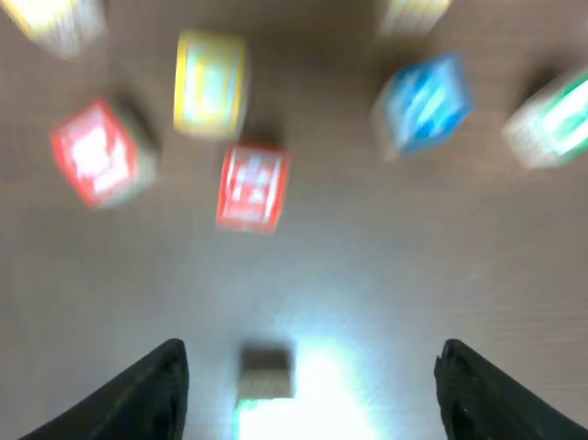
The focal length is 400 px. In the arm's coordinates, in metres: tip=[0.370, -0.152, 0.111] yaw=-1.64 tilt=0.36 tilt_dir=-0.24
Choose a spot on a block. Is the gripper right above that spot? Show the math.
Block: pixel (105, 149)
Spot straight below the gripper: (292, 260)
Offset right in the image: about -0.087 m
Offset up in the image: about 0.057 m
Image right, in the arm's axes = (cos(yaw), sin(yaw)) = (cos(-1.64), sin(-1.64)) = (-0.069, -0.998)
Image up, in the arm's axes = (-sin(yaw), cos(yaw)) = (0.998, -0.069)
Move = offset right * image right + offset up * image up = -0.087 * (-0.069, -0.998) + 0.057 * (0.998, -0.069) = (0.063, 0.083) m
New position = tip + move = (0.370, -0.152) + (0.063, 0.083) = (0.433, -0.069) m
Length of the move = sqrt(0.063^2 + 0.083^2) = 0.104 m
Lined up (within 0.02 m)? 0.104 >= 0.02, so no
